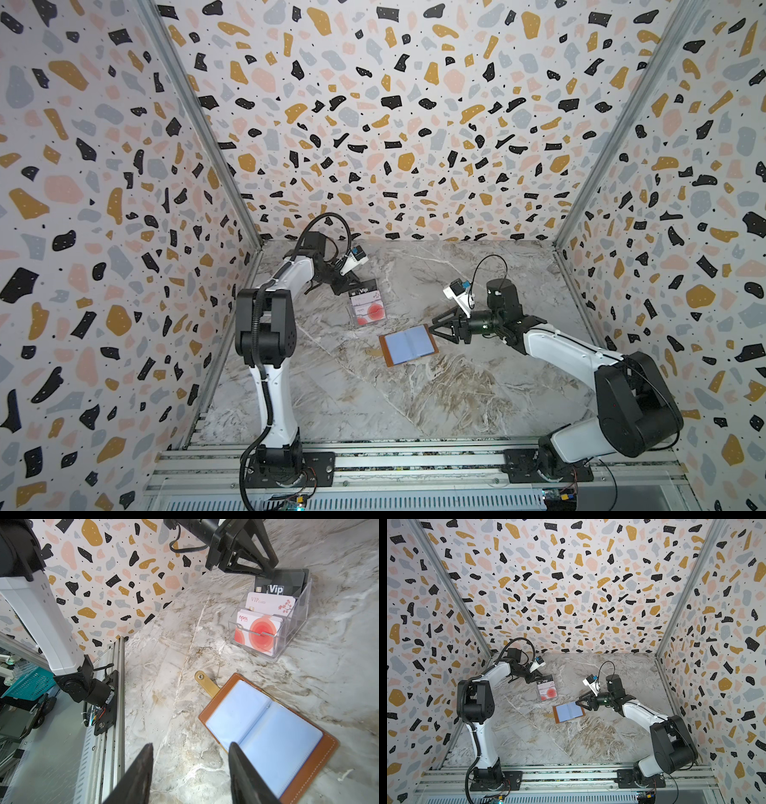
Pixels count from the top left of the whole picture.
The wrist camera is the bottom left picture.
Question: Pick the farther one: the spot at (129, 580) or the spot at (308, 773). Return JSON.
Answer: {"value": "spot at (129, 580)"}

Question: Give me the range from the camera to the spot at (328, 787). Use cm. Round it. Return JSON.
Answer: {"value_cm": 17}

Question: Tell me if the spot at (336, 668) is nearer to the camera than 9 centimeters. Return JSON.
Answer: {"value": false}

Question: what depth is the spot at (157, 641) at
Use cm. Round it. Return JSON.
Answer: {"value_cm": 52}

